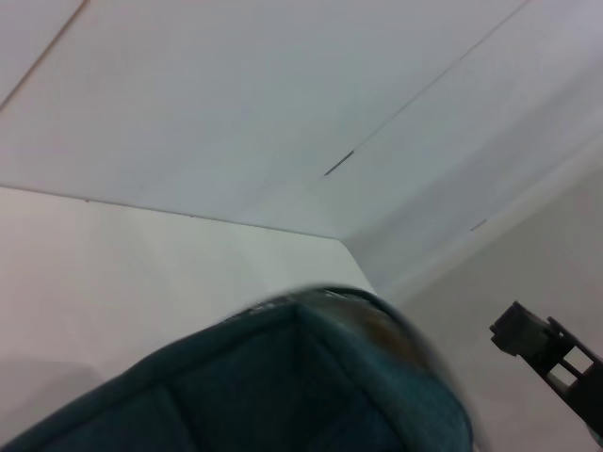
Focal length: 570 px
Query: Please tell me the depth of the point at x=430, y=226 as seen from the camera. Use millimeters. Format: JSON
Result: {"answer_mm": 1108}
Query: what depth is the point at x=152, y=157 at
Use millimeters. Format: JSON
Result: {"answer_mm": 470}
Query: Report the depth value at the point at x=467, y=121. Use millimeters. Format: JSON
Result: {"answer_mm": 750}
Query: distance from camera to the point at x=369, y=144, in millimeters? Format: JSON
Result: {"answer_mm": 655}
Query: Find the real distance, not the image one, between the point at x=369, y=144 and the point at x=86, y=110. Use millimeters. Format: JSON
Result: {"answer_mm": 349}
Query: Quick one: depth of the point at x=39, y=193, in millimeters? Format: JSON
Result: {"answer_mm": 439}
